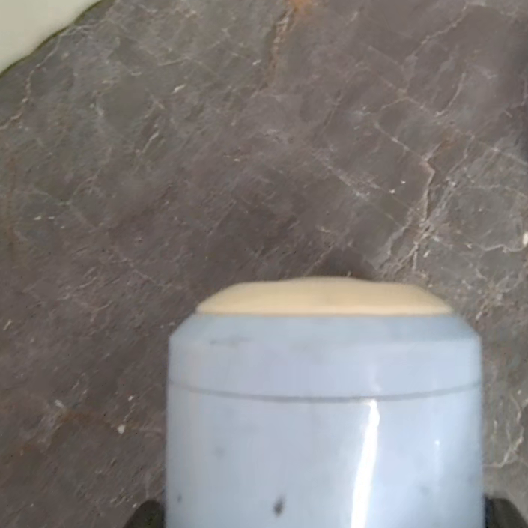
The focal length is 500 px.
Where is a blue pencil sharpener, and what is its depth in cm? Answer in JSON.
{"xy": [324, 438], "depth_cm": 6.8}
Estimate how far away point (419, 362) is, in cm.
7.3
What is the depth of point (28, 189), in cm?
16.1
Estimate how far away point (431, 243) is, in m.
0.164
